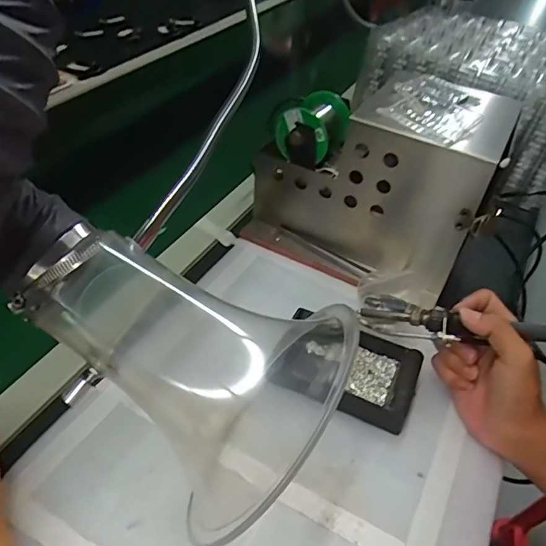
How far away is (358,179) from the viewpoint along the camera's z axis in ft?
1.637

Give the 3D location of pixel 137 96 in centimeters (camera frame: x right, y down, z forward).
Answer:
(-29.1, -37.9, 103.2)

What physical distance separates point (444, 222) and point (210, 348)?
297 mm

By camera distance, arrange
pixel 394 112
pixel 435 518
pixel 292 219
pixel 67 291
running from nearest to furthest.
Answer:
pixel 67 291 < pixel 435 518 < pixel 394 112 < pixel 292 219

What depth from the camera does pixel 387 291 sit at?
0.486 m

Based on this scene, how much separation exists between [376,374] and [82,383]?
261 millimetres

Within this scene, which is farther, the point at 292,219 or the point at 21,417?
the point at 292,219

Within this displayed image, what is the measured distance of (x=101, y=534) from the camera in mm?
341

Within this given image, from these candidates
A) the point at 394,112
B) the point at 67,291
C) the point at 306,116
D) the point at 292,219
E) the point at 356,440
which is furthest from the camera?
the point at 292,219

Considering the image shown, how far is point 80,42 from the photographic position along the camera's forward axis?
3.493 feet

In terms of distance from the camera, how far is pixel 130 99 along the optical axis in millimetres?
1035

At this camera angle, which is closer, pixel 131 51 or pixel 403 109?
pixel 403 109

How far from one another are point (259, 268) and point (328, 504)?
0.269 meters

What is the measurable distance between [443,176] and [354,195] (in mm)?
96

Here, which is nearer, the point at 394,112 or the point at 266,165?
the point at 394,112

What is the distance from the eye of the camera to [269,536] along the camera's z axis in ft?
1.141

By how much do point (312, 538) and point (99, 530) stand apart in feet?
0.503

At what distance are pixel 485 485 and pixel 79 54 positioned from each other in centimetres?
107.3

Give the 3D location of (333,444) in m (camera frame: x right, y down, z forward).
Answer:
(0.051, 0.145, 0.406)

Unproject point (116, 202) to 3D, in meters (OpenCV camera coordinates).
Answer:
(-0.380, -0.171, 1.167)

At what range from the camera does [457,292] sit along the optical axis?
0.577 m

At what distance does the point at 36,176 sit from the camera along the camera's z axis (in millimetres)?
1084

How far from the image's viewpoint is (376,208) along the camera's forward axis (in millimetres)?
507
